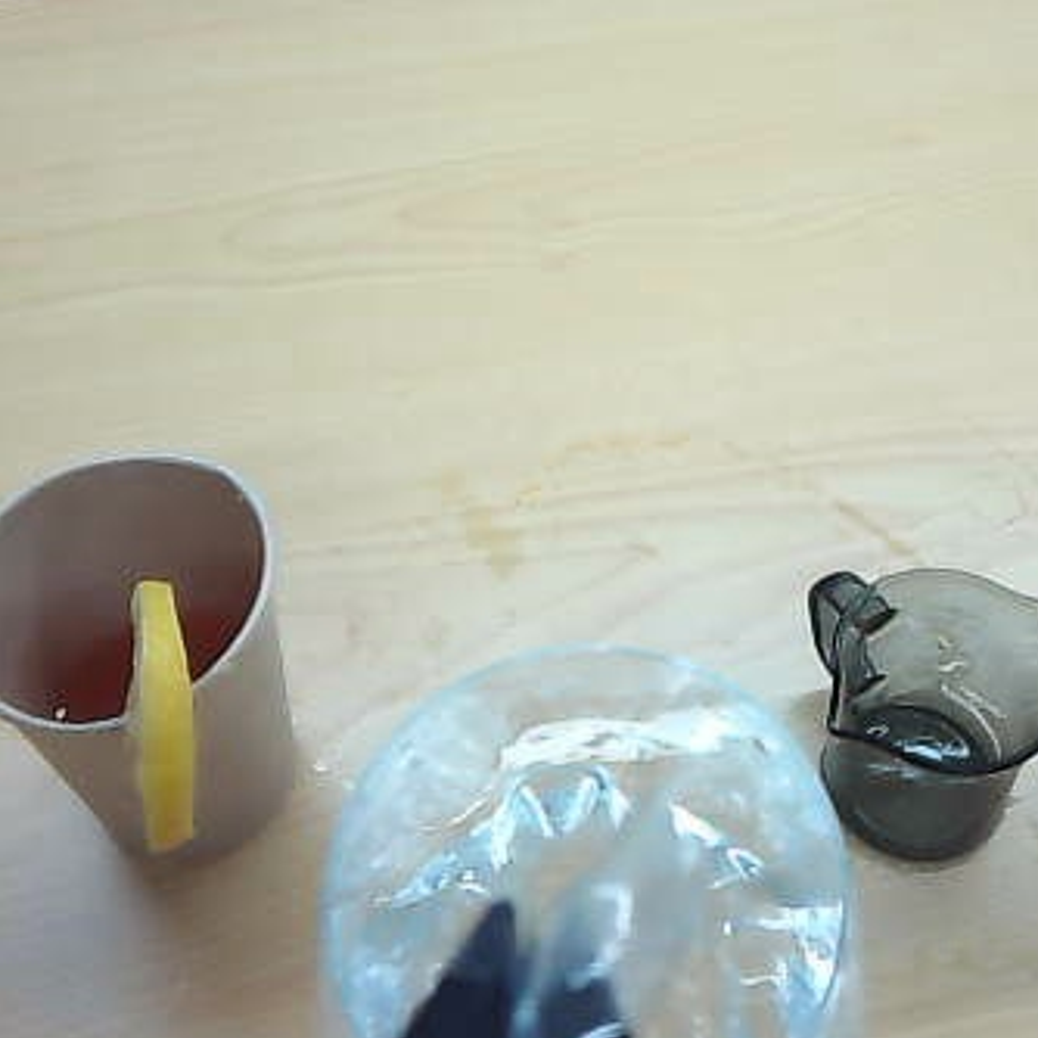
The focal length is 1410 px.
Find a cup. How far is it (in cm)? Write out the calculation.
Position in the image: (35, 616)
Edges: (94, 463), (136, 850)
Span in pixels = √((136 − 94)² + (850 − 463)²) = 389 px
True span ≈ 10.3 cm
Depth = focal length × true span ÷ span in pixels = 1410 × 10.3 ÷ 389 = 37.3 cm
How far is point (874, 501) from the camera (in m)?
0.47
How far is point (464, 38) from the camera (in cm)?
63.5
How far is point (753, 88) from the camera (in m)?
0.61
